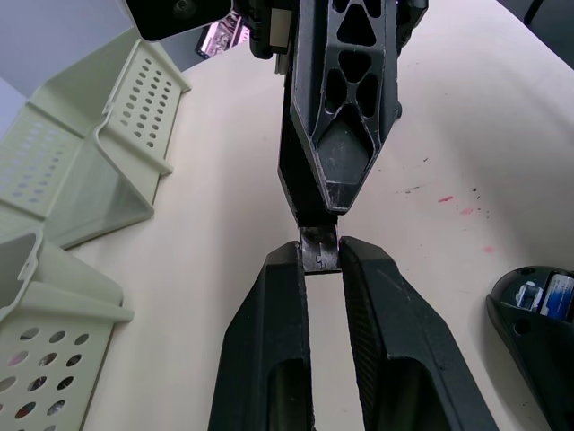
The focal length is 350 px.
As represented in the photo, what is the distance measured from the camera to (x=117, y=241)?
1.446ft

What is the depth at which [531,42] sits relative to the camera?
0.324 metres

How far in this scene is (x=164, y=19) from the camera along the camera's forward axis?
0.134m

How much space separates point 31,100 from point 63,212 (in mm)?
190

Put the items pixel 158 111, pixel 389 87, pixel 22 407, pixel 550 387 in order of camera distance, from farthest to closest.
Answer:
pixel 158 111, pixel 22 407, pixel 550 387, pixel 389 87

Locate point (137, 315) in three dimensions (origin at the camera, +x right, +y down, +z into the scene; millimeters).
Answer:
(-154, 97, 355)

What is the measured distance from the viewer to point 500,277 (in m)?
0.227

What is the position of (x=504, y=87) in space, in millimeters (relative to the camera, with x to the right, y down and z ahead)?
(191, -117, 310)

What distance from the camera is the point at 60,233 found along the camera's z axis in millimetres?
492

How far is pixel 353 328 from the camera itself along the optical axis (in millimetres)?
80

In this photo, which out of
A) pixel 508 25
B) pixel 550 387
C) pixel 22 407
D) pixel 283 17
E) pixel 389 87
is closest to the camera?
pixel 389 87

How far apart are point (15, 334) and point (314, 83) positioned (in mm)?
305

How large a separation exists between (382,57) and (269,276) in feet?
0.200

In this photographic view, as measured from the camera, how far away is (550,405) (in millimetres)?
166

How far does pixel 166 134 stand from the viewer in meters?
0.487

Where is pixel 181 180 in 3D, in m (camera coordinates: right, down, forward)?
(-0.138, -0.049, 0.449)

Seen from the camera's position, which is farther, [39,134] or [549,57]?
[39,134]

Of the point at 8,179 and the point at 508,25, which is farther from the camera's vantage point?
the point at 8,179

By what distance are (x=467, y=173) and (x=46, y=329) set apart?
36.6 cm

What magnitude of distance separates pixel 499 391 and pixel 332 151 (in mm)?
183

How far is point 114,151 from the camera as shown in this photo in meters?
0.383

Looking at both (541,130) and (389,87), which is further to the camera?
(541,130)

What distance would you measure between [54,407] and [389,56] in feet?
1.153
